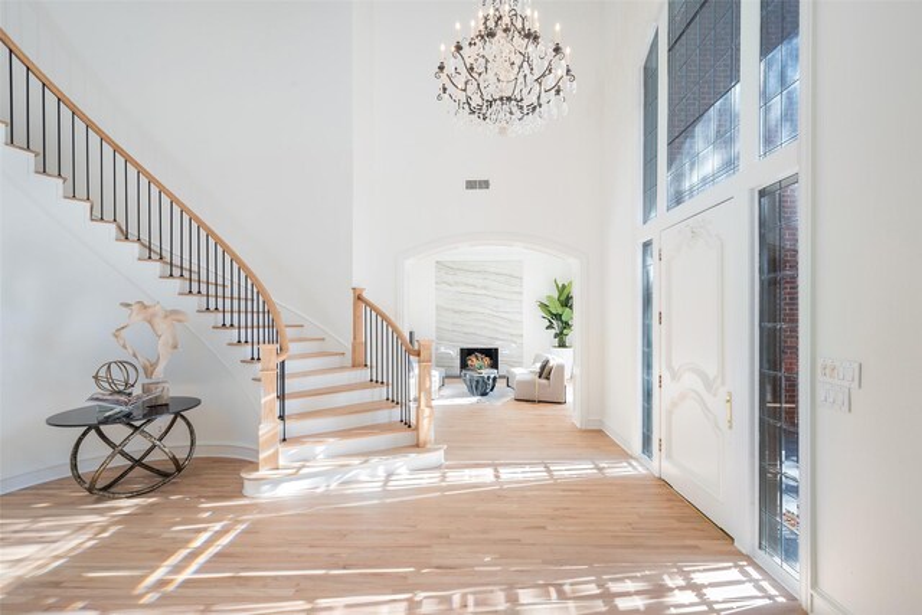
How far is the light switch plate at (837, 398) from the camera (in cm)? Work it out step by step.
Edges: (818, 397), (851, 397)
Actual size: about 15.9 cm
Apparent size = 851 - 818 = 33 px
Focal length: about 460 px
Distance = focal length * actual size / apparent size = 460 * 15.9 / 33 = 221.6 cm
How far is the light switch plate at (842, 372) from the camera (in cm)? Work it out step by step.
Edges: (818, 372), (861, 375)
Actual size: about 20.0 cm
Apparent size = sqrt((861 - 818)^2 + (375 - 372)^2) = 43 px
Distance = focal length * actual size / apparent size = 460 * 20.0 / 43 = 214.0 cm
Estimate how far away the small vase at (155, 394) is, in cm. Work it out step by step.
Edges: (141, 392), (169, 392)
Actual size: about 24.5 cm
Apparent size = 169 - 141 = 28 px
Distance = focal length * actual size / apparent size = 460 * 24.5 / 28 = 402.5 cm
